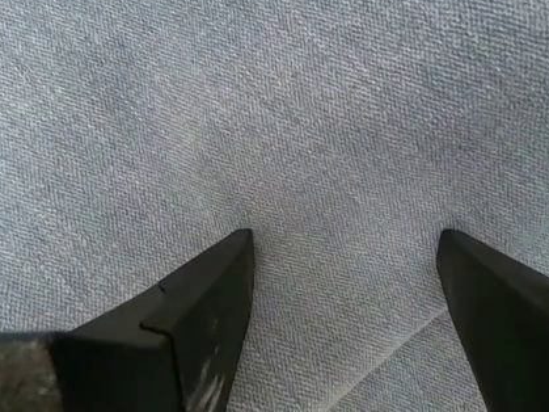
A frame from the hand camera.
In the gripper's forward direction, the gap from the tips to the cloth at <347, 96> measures 10 mm.
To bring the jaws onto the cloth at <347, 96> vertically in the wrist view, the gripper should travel 37 mm up.
